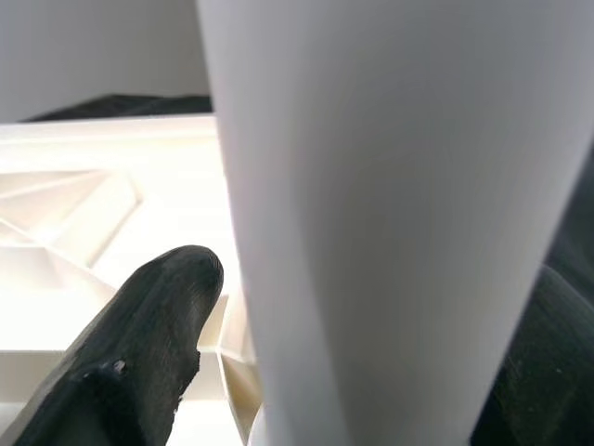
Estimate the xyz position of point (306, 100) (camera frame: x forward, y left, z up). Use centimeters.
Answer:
(6.4, -0.2, 2.0)

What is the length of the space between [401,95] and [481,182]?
2.1cm

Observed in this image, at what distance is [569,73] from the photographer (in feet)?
0.299

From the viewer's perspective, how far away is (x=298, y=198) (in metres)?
0.070

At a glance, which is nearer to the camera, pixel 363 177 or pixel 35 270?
pixel 363 177

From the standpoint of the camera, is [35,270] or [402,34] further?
[35,270]

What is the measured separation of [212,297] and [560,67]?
0.096m

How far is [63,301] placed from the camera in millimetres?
207

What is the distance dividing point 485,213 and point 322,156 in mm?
29

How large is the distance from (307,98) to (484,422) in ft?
0.203

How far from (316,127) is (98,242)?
23.1 cm

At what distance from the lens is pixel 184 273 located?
0.073m

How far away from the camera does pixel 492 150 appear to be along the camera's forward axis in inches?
2.54

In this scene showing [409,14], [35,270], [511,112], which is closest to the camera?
[409,14]

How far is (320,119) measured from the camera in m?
0.062

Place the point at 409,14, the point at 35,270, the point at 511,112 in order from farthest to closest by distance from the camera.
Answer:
1. the point at 35,270
2. the point at 511,112
3. the point at 409,14

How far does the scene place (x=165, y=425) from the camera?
0.257 ft

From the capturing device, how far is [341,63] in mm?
55

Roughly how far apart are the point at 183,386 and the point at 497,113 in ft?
0.297

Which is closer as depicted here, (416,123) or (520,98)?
(416,123)

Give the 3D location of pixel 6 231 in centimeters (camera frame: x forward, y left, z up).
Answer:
(24.6, 19.1, -1.0)

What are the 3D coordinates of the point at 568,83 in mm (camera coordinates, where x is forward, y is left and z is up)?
(95, -70, 34)

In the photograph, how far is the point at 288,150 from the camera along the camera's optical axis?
0.241ft
